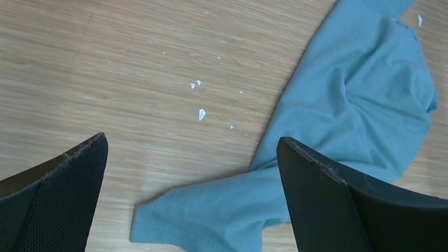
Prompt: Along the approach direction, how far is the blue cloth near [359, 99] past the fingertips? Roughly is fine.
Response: 23 cm

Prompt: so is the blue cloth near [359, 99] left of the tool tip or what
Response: No

